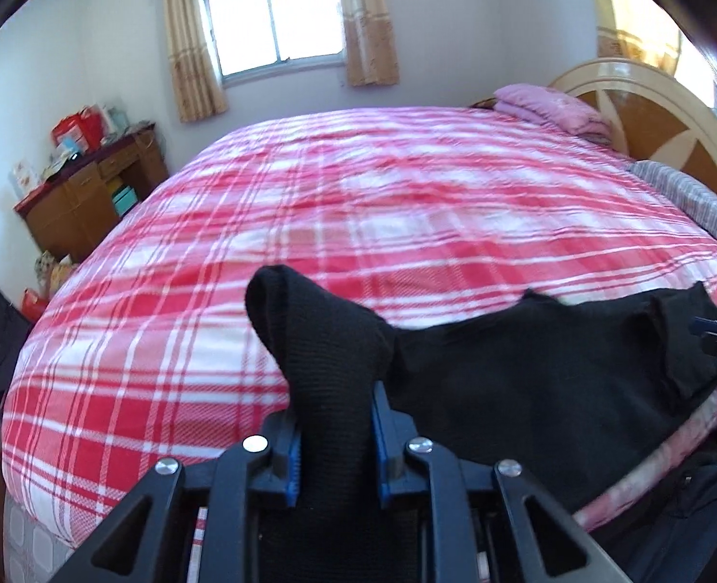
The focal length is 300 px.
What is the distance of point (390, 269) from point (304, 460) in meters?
0.214

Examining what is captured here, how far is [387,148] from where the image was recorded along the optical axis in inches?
24.15

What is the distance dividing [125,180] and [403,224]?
2315 millimetres

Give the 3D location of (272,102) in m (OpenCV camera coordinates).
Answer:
(-0.618, -1.452, 1.852)

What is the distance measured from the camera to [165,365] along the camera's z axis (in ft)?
0.620

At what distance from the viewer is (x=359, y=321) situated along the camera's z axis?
5.46 inches

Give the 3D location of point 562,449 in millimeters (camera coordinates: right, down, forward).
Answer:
(131, 95, 133)

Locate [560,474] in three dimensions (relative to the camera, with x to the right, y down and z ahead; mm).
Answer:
(125, 106, 121)

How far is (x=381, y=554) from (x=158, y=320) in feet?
0.828

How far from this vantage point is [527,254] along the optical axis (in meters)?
0.296

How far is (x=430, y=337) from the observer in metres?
0.206

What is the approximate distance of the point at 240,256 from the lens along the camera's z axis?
0.302 metres

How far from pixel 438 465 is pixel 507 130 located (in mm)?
1121

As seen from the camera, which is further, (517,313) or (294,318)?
(517,313)

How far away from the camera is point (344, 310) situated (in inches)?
5.44

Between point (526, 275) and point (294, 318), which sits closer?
point (294, 318)

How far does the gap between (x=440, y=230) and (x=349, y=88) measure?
2111mm

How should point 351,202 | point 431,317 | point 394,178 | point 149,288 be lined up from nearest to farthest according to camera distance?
1. point 431,317
2. point 149,288
3. point 351,202
4. point 394,178

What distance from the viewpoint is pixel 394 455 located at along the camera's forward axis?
0.075 meters

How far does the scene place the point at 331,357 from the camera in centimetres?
11.1

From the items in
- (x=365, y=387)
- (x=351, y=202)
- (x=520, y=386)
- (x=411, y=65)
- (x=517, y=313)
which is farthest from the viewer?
(x=411, y=65)

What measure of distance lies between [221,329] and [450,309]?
0.190 meters
